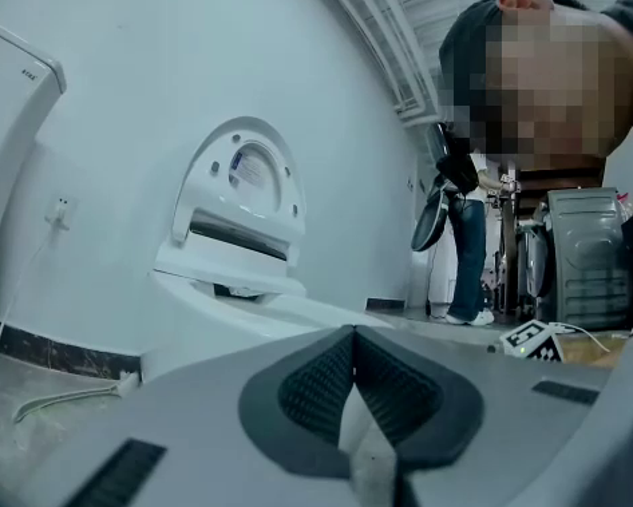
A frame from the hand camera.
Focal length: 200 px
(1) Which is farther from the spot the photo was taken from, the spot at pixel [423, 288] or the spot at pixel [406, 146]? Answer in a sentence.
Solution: The more distant is the spot at pixel [423, 288].
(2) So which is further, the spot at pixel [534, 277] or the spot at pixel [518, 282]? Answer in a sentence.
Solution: The spot at pixel [518, 282] is more distant.
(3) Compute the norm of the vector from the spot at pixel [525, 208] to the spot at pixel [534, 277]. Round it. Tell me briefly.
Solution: Straight line: 5 feet.
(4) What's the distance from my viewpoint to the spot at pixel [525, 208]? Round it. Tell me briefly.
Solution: Estimated at 6 feet.
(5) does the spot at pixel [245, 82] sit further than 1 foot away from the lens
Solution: yep
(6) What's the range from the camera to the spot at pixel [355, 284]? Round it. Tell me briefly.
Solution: Roughly 5 feet.
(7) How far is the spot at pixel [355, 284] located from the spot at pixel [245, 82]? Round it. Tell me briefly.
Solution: About 4 feet.
